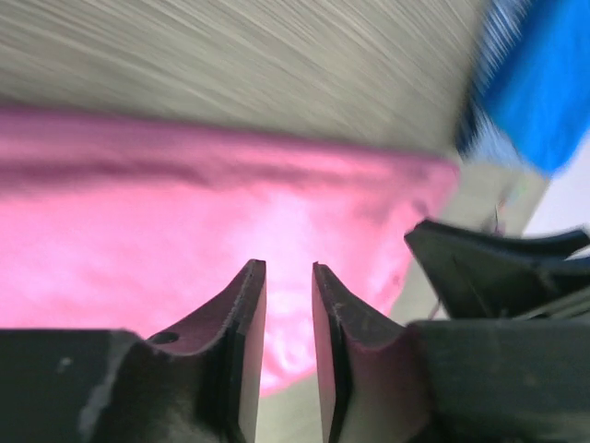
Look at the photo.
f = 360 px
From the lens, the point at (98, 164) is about 16.1 centimetres away.
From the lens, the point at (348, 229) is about 31.2 centimetres away.
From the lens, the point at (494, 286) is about 23.9 centimetres away.
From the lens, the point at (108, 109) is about 15.4 centimetres away.
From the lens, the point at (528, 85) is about 34.3 centimetres away.
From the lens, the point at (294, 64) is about 20.5 centimetres away.
